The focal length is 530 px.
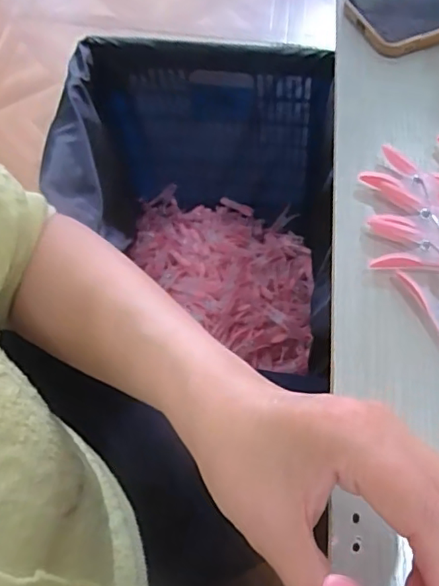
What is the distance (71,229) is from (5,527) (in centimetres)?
19.0

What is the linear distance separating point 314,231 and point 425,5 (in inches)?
30.76

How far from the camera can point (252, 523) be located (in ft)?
0.64

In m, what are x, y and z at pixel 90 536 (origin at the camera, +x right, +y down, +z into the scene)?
(-0.072, 0.144, 0.318)

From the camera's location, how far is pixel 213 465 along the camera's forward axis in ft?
0.71

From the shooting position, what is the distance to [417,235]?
337 mm

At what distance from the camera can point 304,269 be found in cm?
111.7

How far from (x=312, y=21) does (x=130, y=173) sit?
87.9cm

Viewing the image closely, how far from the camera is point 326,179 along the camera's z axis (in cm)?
116.2

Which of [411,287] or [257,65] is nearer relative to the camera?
[411,287]

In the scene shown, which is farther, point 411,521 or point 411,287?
point 411,287

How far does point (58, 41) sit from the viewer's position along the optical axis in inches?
66.00

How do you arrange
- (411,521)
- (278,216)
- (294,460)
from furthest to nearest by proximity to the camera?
(278,216)
(294,460)
(411,521)

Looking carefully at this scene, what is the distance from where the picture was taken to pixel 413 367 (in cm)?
30.7

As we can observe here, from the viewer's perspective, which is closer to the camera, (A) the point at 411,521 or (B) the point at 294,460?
(A) the point at 411,521

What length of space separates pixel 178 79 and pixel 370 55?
68.5 centimetres

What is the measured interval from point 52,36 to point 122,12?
24.1 cm

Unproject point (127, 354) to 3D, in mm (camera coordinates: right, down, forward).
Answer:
(-44, 34, 290)

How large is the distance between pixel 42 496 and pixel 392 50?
418 millimetres

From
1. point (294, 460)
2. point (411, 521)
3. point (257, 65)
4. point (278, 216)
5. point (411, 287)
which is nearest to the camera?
point (411, 521)

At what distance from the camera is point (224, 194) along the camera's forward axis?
4.193 feet

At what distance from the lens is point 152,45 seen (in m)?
1.03

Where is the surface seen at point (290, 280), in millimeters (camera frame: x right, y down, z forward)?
(153, -22, 1096)
